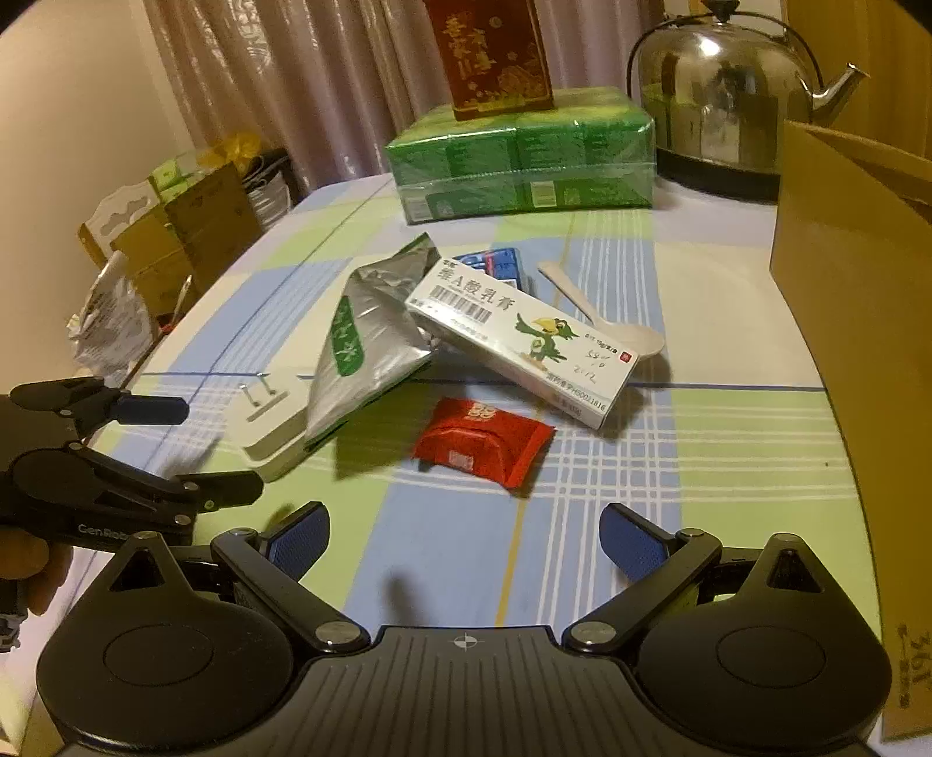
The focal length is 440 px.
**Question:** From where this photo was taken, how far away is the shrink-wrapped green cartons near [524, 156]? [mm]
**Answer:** Approx. 362 mm.

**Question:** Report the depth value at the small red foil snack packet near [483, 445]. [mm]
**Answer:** Approx. 207 mm.

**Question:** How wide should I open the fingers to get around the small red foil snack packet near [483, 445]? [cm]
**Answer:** Approx. 3.5 cm.

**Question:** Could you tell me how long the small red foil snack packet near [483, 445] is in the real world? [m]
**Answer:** Approx. 0.059 m.

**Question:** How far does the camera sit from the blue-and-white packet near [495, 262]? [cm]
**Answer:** Approx. 29.3 cm.

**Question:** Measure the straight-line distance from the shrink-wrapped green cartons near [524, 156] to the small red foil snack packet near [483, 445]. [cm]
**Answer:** Approx. 30.0 cm.

